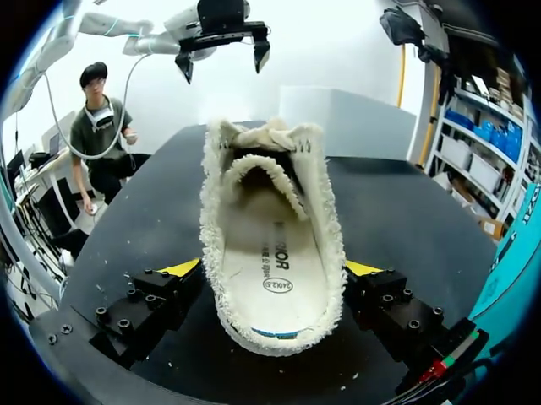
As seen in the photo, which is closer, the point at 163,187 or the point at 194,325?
the point at 194,325

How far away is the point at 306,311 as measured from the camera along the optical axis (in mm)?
68

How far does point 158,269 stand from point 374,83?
196.2 centimetres

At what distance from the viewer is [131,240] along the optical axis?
0.460 ft

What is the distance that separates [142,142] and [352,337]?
1.795 meters

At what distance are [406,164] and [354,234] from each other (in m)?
0.363

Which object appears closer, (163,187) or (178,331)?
(178,331)

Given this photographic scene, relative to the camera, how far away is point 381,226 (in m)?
0.177

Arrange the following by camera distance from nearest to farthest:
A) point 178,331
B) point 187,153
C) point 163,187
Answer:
1. point 178,331
2. point 163,187
3. point 187,153

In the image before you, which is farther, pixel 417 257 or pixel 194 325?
pixel 417 257

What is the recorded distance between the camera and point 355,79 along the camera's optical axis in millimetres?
1223

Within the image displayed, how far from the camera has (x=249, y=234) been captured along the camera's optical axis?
11.3cm

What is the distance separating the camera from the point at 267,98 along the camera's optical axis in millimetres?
1275

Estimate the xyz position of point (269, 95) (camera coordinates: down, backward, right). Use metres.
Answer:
(-0.838, -1.264, -0.020)

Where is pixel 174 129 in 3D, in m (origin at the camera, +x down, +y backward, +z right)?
(-0.595, -1.265, -0.819)

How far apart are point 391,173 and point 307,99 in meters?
0.257

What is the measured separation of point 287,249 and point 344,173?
0.227 meters

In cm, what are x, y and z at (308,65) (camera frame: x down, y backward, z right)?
(-109.8, -113.0, 30.3)

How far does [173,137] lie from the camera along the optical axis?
476mm

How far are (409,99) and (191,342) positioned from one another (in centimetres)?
236.7

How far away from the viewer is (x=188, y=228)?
165 millimetres

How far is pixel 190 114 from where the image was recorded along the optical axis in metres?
1.230

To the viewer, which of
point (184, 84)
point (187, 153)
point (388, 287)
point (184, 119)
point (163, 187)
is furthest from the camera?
point (184, 119)
